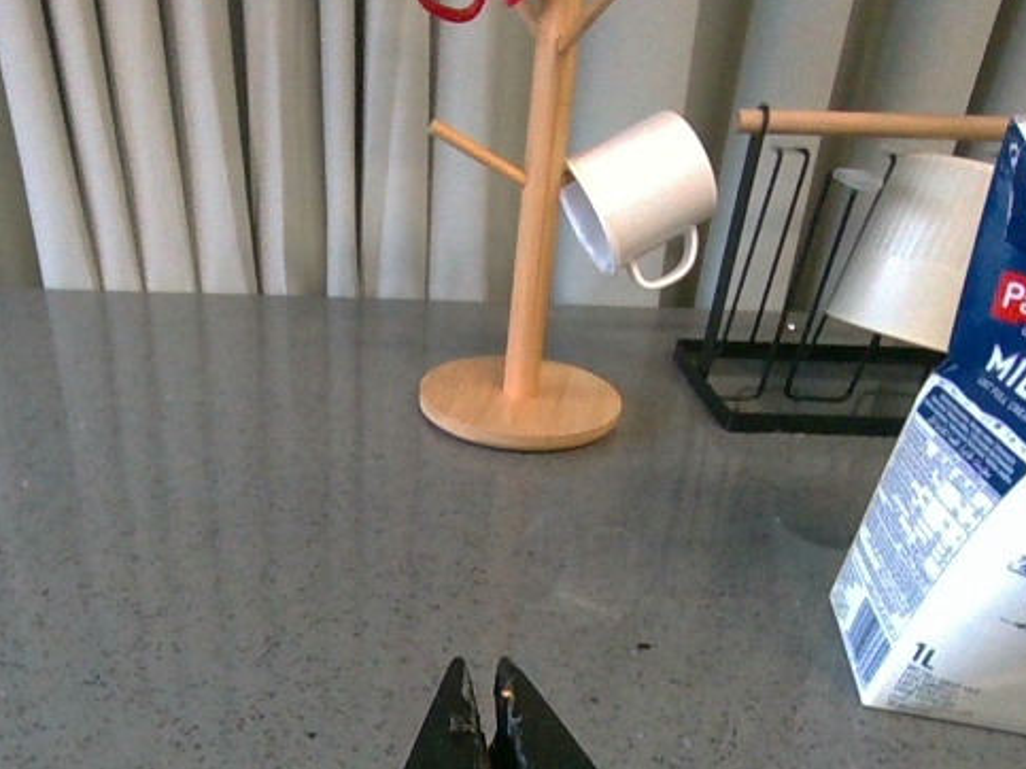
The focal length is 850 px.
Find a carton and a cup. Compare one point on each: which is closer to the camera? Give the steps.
Carton: at (952, 580), depth ≈ 28.2 cm
Cup: at (640, 192), depth ≈ 46.0 cm
Comparison: 28.2 < 46.0
Closer to the camera: carton
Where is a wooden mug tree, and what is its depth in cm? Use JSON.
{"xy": [519, 400], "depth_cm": 53.0}
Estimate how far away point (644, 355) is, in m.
0.649
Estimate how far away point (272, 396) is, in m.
0.567
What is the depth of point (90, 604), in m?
0.365
